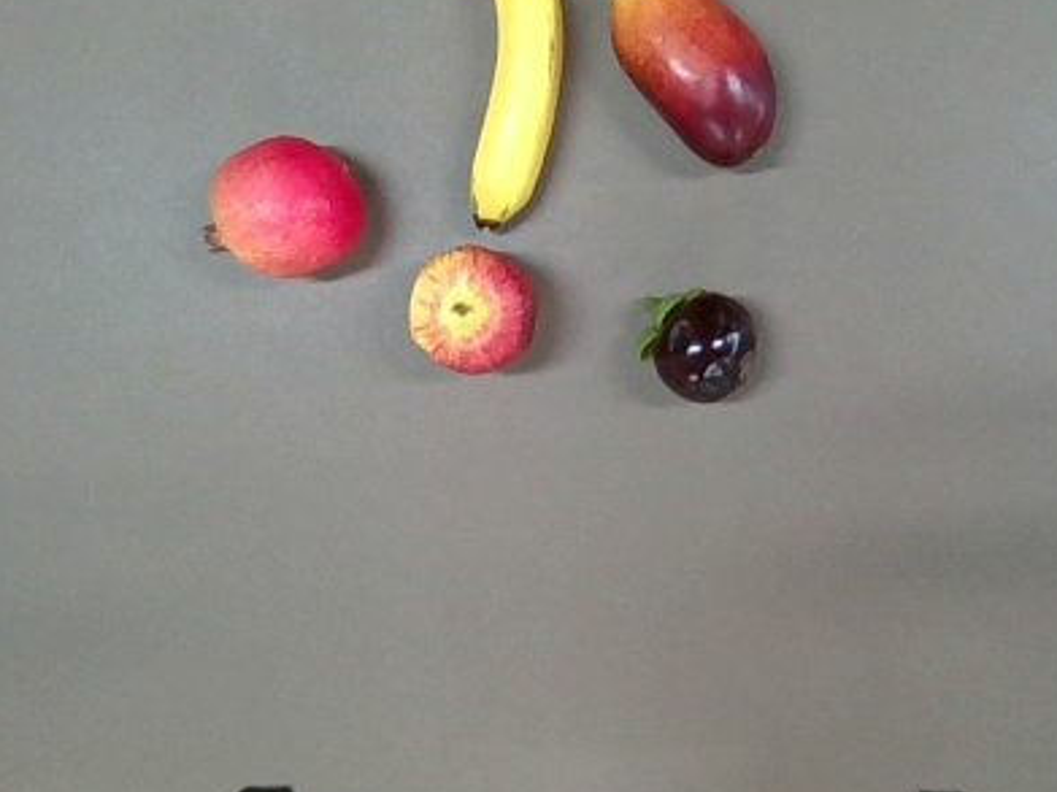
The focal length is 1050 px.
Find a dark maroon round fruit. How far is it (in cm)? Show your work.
Pixel: (701, 336)
Opposite edges: (698, 290), (698, 401)
Size in the image = 401 - 290 = 111 px
True size ≈ 6.1 cm
Depth = focal length × true size / size in the image = 1050 × 6.1 / 111 = 57.7 cm
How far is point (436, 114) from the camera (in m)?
0.604
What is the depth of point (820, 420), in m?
0.625
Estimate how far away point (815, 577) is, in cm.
64.0
